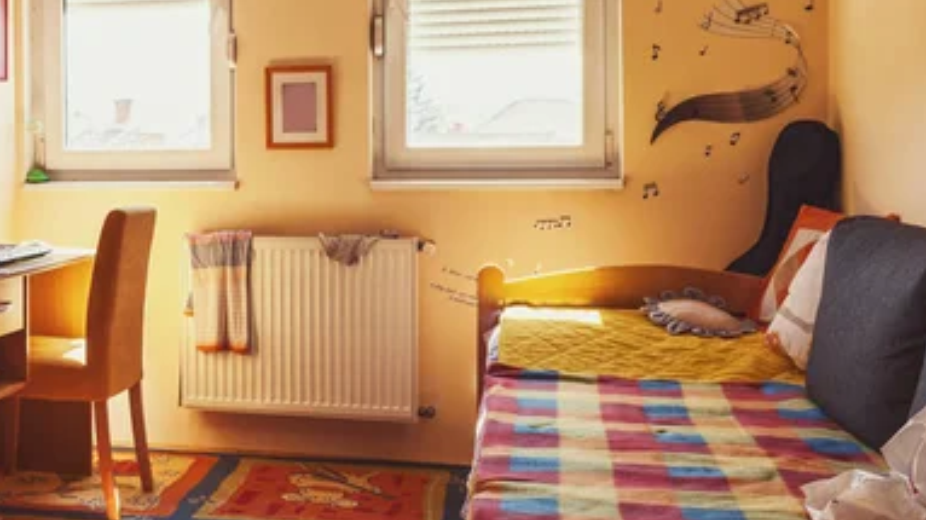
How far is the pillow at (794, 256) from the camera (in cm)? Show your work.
Edge pixels: (834, 210), (758, 319)
Physical size ~ 37.2 cm
Size in pixels = sqrt((834 - 758)**2 + (319 - 210)**2) = 133 px
Focal length ~ 1000 px
Distance = focal length * physical size / size in pixels = 1000 * 37.2 / 133 = 279.7 cm
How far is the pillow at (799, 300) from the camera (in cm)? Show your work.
Edge pixels: (825, 232), (797, 368)
Physical size ~ 33.4 cm
Size in pixels = sqrt((825 - 797)**2 + (368 - 232)**2) = 139 px
Distance = focal length * physical size / size in pixels = 1000 * 33.4 / 139 = 240.3 cm
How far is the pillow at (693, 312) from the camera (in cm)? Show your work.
Edge pixels: (645, 316), (757, 324)
Physical size ~ 31.0 cm
Size in pixels = sqrt((757 - 645)**2 + (324 - 316)**2) = 112 px
Distance = focal length * physical size / size in pixels = 1000 * 31.0 / 112 = 276.8 cm
